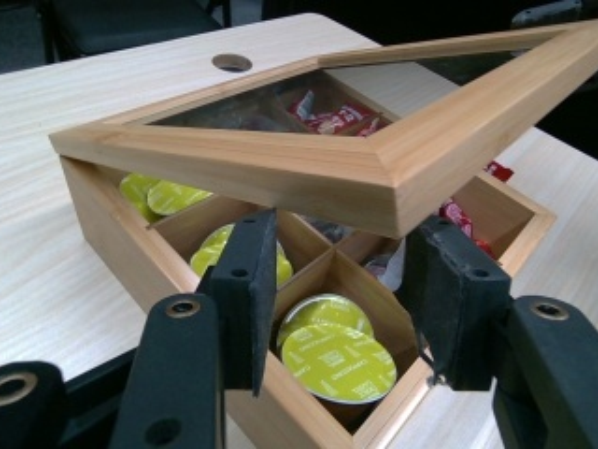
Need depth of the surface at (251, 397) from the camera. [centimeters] ~18.4 cm
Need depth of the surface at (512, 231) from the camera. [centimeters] ~28.5 cm
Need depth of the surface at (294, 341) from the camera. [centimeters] ~19.5 cm
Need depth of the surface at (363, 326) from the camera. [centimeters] ~21.8 cm
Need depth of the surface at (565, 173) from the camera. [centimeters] ~45.3 cm
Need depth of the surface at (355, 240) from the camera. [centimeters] ~23.5 cm
